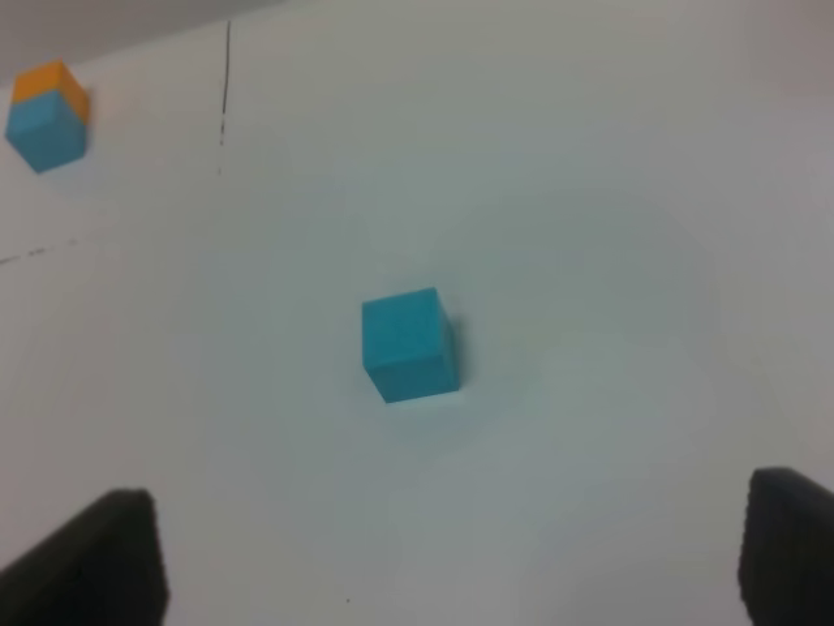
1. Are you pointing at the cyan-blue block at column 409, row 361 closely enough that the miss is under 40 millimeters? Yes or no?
No
